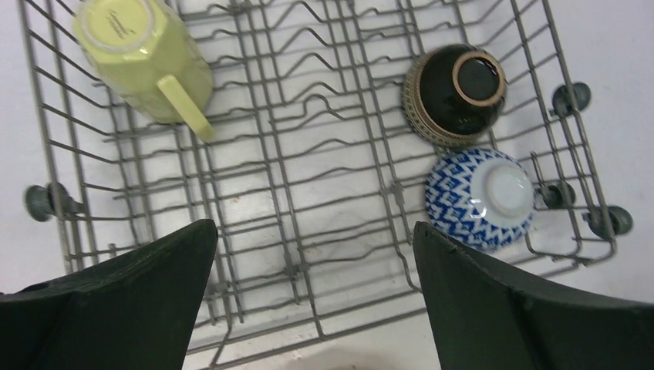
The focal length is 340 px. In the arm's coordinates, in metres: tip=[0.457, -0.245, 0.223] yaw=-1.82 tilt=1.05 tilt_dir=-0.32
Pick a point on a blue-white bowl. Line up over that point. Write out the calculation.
Blue-white bowl: at (480, 194)
Where the gripper would land: (297, 235)
Offset right in the picture ≈ 0.167 m
Offset up in the picture ≈ 0.038 m
Picture right, in the arm's axes = (cos(yaw), sin(yaw)) = (cos(-1.82), sin(-1.82)) = (-0.247, -0.969)
Picture up, in the arm's axes = (-sin(yaw), cos(yaw)) = (0.969, -0.247)
Move = offset right × picture right + offset up × picture up = 0.167 × (-0.247, -0.969) + 0.038 × (0.969, -0.247) = (-0.004, -0.171) m
Goal = tip + move = (0.457, -0.245) + (-0.004, -0.171) = (0.453, -0.416) m
Length of the move = √((-0.004)² + (-0.171)²) = 0.171 m
Lined up already (within 0.02 m)? 0.171 ≥ 0.02, so no
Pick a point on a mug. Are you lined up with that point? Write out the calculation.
Mug: at (139, 48)
Where the gripper would land: (297, 235)
Offset right in the picture ≈ -0.117 m
Offset up in the picture ≈ 0.126 m
Picture right, in the arm's axes = (cos(yaw), sin(yaw)) = (cos(-1.82), sin(-1.82)) = (-0.247, -0.969)
Picture up, in the arm's axes = (-sin(yaw), cos(yaw)) = (0.969, -0.247)
Move = offset right × picture right + offset up × picture up = -0.117 × (-0.247, -0.969) + 0.126 × (0.969, -0.247) = (0.151, 0.082) m
Goal = tip + move = (0.457, -0.245) + (0.151, 0.082) = (0.608, -0.163) m
Length of the move = √(0.151² + 0.082²) = 0.172 m
Lined up (within 0.02 m)? 0.172 ≥ 0.02, so no
